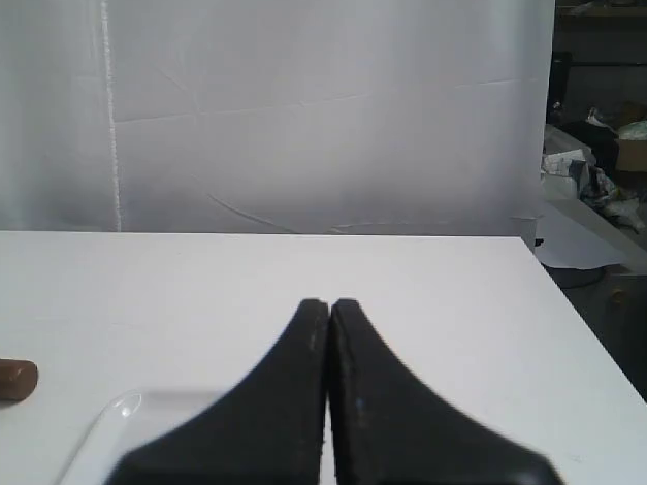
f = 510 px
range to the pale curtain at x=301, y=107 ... 75 centimetres
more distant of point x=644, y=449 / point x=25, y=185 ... point x=25, y=185
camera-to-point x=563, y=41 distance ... 240 centimetres
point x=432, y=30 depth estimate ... 70 centimetres
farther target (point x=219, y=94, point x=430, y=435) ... point x=219, y=94
